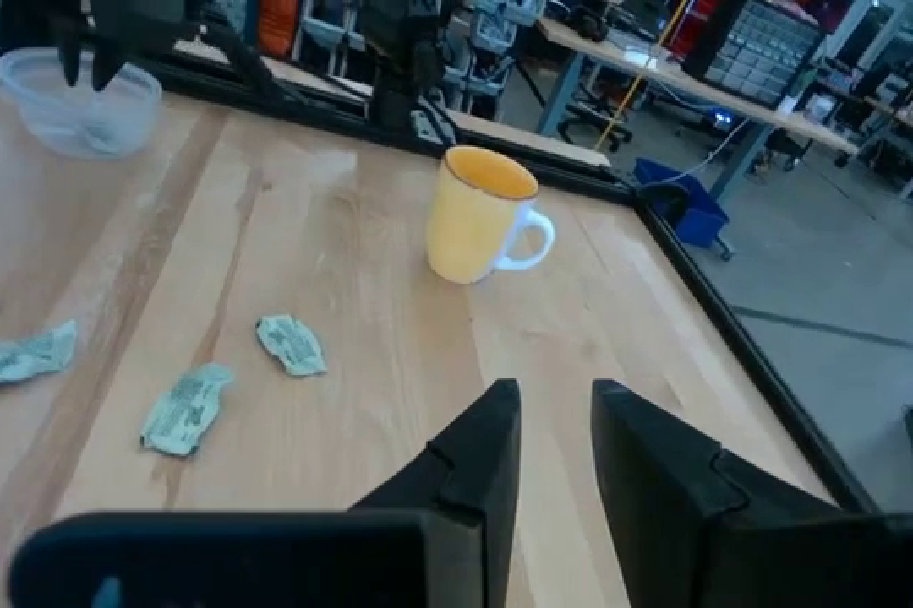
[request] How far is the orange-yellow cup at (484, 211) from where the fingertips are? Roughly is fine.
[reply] 14 inches in a straight line.
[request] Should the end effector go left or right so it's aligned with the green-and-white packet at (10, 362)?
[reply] My answer: left.
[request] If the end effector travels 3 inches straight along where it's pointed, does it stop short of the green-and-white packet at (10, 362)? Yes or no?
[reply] Yes
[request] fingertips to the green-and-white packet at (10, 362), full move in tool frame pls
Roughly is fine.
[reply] The gripper should go 11 inches left, 3 inches down and 6 inches forward.
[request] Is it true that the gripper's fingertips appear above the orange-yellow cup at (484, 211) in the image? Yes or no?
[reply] No.
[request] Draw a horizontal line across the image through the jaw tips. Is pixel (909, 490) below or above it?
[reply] In the image, pixel (909, 490) is below the jaw tips.
